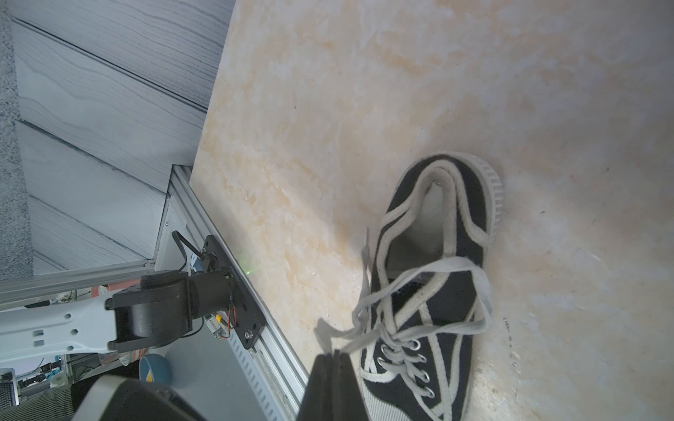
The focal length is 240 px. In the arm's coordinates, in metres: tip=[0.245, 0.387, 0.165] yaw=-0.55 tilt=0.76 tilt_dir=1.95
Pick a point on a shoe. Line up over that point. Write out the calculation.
Shoe: pixel (422, 310)
Where the gripper would land: (401, 305)
Gap right in the image ≈ 0.011 m
Gap up in the image ≈ -0.003 m
Image right, in the arm's axes = (cos(yaw), sin(yaw)) = (cos(-0.55), sin(-0.55)) = (0.853, -0.523)
Image up, in the arm's axes = (-sin(yaw), cos(yaw)) = (0.523, 0.853)
Move = gap right × image right + gap up × image up = 0.011 × (0.853, -0.523) + (-0.003) × (0.523, 0.853) = (0.008, -0.008) m
New position = tip + move = (0.245, 0.387) + (0.008, -0.008) = (0.253, 0.379) m
Distance to move = √(0.008² + (-0.008)²) = 0.011 m
Lined up before the move (within 0.02 m)? 0.011 < 0.02, so yes
